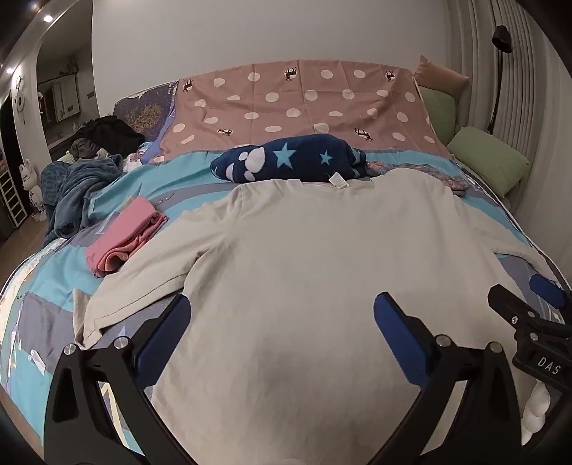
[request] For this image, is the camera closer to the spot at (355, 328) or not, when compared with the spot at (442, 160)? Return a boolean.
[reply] true
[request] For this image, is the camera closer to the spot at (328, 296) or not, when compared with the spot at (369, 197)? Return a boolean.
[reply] true
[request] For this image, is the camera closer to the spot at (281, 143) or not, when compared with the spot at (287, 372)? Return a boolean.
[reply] false
